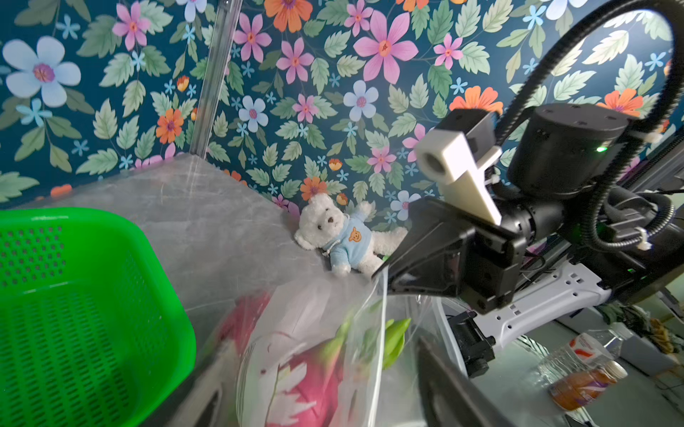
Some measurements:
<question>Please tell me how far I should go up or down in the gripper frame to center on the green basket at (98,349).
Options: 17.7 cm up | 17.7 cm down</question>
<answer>17.7 cm down</answer>
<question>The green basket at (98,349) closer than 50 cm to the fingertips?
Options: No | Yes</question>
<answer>Yes</answer>
